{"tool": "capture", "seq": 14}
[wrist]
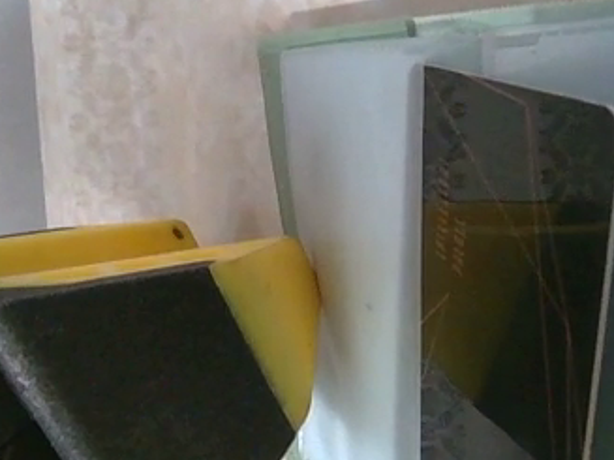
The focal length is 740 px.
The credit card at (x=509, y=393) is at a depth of 8.7 centimetres.
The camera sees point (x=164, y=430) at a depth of 12.0 centimetres.
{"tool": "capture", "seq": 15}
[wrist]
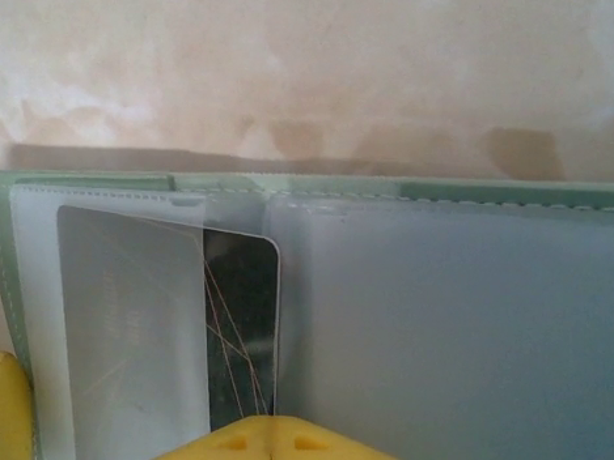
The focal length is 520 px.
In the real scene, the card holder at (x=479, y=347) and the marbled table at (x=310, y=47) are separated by 5.6 centimetres, point to point.
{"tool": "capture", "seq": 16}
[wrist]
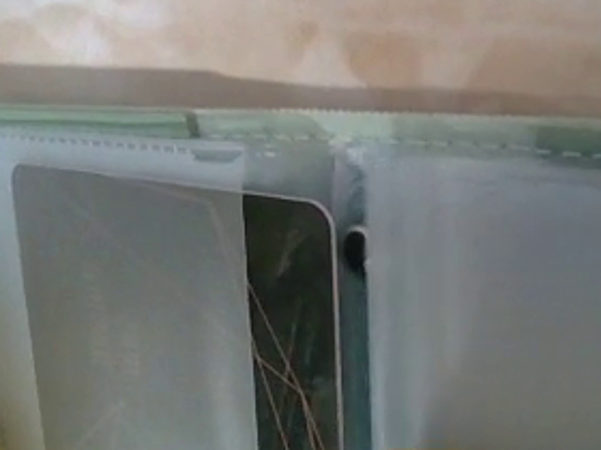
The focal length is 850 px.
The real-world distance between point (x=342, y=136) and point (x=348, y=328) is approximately 2.3 centimetres.
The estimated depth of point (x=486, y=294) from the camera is 9.0 centimetres.
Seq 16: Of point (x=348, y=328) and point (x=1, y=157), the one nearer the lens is point (x=348, y=328).
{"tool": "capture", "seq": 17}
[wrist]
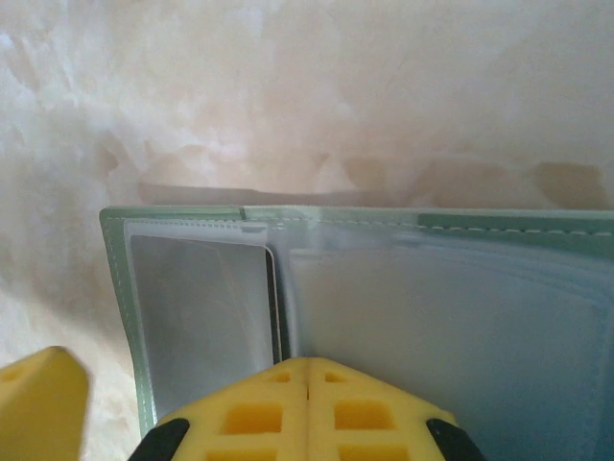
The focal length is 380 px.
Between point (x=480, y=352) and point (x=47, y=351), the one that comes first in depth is point (x=480, y=352).
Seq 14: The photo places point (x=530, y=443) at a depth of 8.4 centimetres.
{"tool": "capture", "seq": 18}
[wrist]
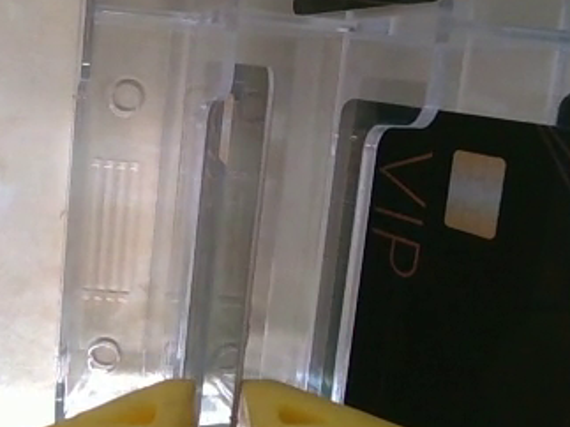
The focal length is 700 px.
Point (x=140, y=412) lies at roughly 8.2 centimetres from the camera.
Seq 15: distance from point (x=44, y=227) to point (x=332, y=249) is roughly 7.1 centimetres
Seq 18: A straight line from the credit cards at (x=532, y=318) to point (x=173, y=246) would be 9.4 centimetres long.
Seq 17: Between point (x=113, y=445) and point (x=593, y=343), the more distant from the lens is point (x=113, y=445).
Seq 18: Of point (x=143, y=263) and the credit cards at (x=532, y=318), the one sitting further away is point (x=143, y=263).
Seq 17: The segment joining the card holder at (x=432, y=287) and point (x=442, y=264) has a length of 0.5 centimetres.
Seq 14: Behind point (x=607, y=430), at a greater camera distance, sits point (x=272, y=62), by 8.6 centimetres.
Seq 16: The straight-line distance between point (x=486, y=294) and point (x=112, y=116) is 5.9 centimetres.
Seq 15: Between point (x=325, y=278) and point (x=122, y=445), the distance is 6.8 centimetres.
